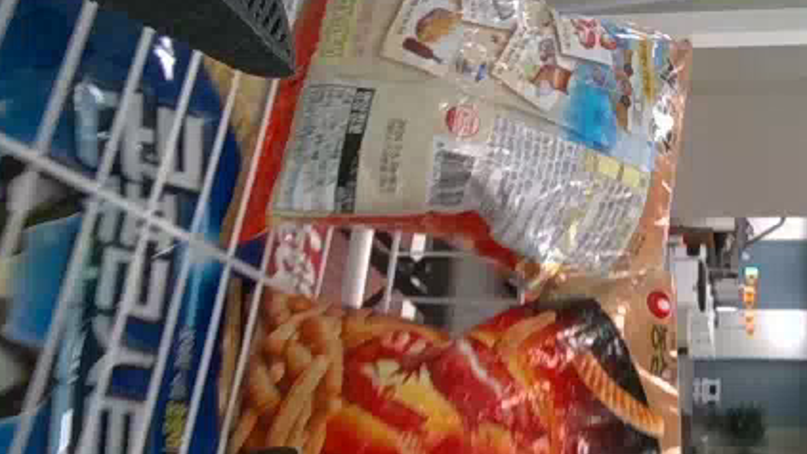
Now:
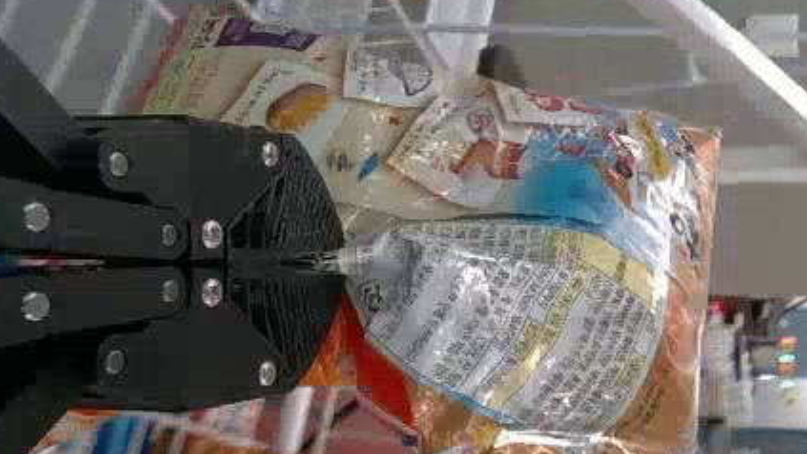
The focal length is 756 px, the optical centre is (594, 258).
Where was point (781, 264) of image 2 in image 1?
[761, 183]
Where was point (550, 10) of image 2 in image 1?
out of view
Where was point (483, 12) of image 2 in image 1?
out of view
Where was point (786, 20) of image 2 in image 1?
out of view
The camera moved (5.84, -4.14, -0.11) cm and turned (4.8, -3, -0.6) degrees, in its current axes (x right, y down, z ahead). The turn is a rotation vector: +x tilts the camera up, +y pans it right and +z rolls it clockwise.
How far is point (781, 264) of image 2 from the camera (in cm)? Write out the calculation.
Match in image 1: (761, 183)
Lens distortion: small
With the camera's turn undone = (761, 183) rotated by (-4.8, 3, 0.6) degrees = (803, 248)
Parallax in x = 803 - 781 = 22 px
Pixels from centre = 803 - 594 = 209 px
Depth = (focal length · move right - pixels from centre · move ahead) / parallax = (756 · 5.84 - 209 · (-0.11)) / 22 = (4415.04 - (-22.99)) / 22 = 4438.03 / 22 = 201.7 cm
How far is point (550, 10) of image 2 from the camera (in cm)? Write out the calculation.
Match in image 1: out of view, so can't triangulate
Depth by eye ≈ 194.2 cm
